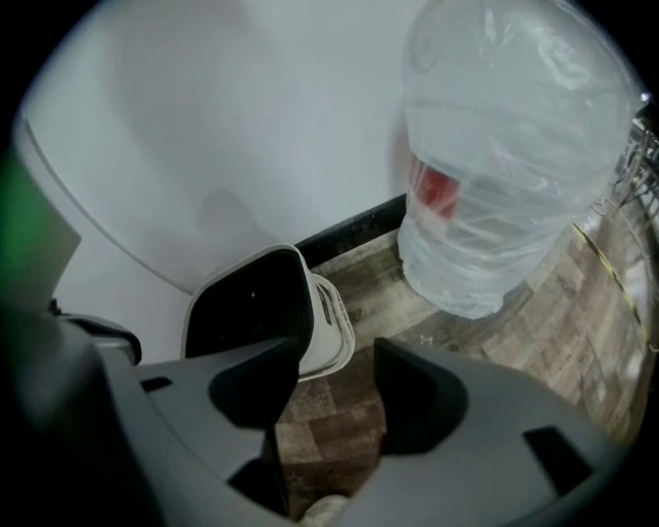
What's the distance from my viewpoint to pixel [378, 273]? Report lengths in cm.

approximately 35.9 cm

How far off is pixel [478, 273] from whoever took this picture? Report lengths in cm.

approximately 16.1 cm

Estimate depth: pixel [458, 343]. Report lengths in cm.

approximately 23.2 cm

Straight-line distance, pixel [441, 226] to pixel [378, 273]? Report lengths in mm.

approximately 206 mm

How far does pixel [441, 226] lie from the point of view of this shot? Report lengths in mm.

approximately 167 mm

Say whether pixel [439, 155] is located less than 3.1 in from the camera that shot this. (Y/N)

N

